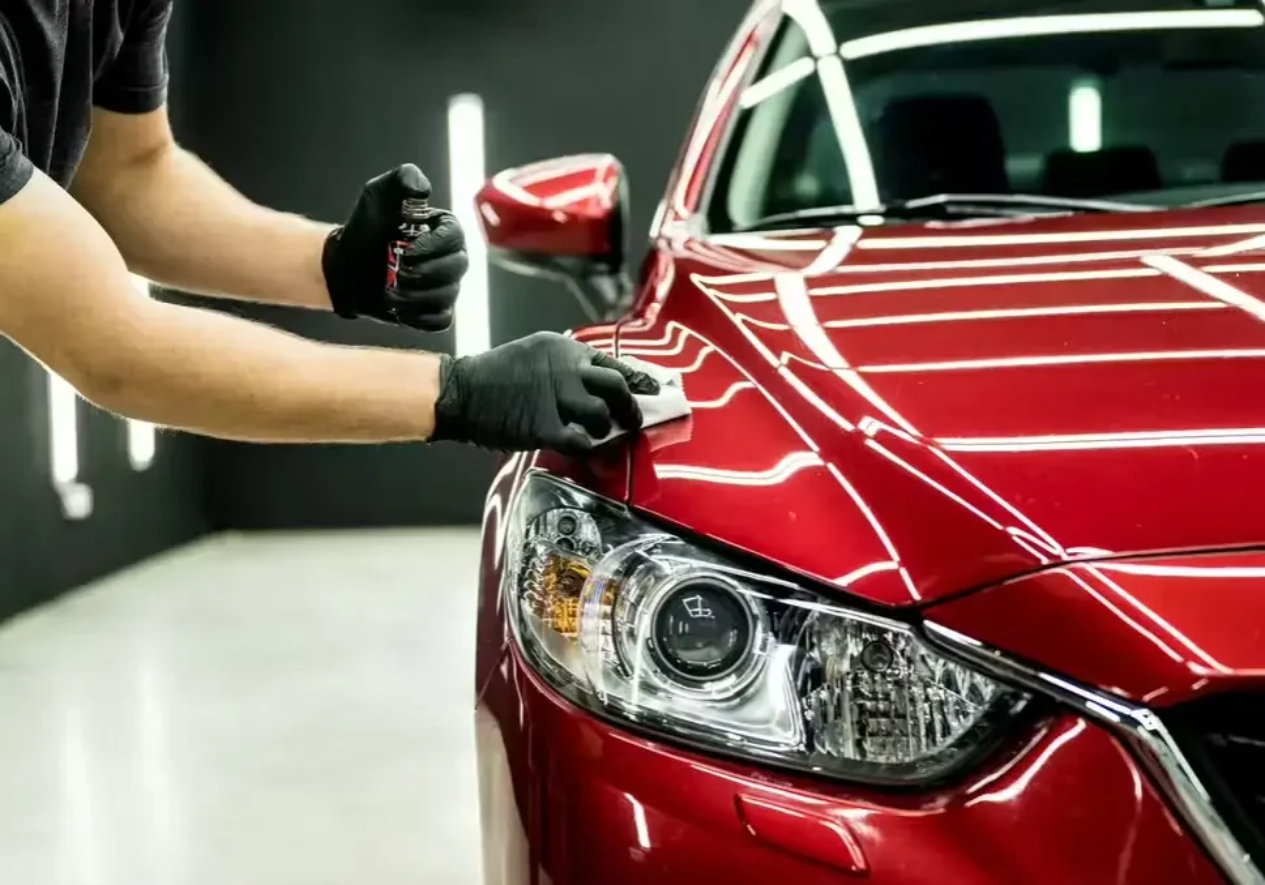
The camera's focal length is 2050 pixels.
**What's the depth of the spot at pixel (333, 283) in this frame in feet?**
8.1ft

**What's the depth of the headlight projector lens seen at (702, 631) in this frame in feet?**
5.4ft

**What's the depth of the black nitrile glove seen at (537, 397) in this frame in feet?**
5.9ft

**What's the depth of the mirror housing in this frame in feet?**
8.5ft

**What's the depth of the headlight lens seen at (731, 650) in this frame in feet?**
5.4ft

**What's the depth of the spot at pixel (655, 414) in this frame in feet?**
5.8ft

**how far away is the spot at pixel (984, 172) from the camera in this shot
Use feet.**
8.4ft

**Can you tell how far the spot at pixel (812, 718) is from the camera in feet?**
5.3ft

